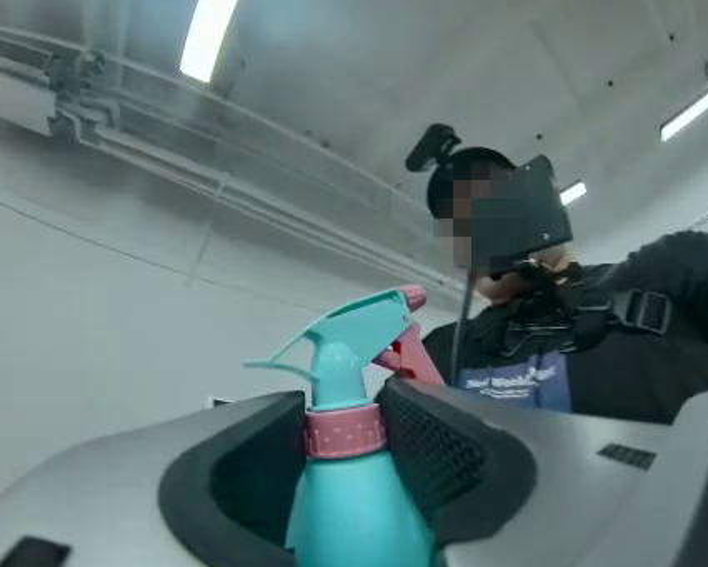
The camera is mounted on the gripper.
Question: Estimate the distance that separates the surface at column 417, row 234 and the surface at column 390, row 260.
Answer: I'd say 1.06 m.

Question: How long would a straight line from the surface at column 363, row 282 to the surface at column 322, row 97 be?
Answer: They're about 2.44 m apart.

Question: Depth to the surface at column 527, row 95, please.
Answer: It's 2.13 m away.

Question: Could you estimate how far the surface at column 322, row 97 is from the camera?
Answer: Around 2.32 m.

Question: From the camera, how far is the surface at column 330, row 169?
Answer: Depth: 3.12 m.

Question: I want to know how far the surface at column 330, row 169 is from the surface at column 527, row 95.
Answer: It comes to 2.65 m.

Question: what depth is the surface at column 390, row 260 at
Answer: About 3.36 m.

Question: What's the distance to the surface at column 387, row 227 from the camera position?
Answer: Looks like 3.97 m.

